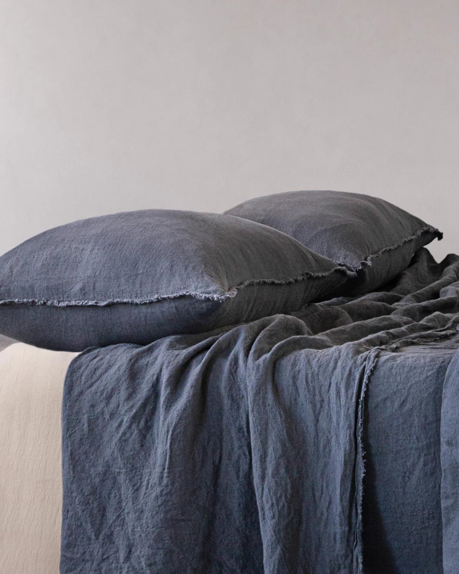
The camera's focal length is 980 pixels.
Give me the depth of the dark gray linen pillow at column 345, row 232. 2.52 m
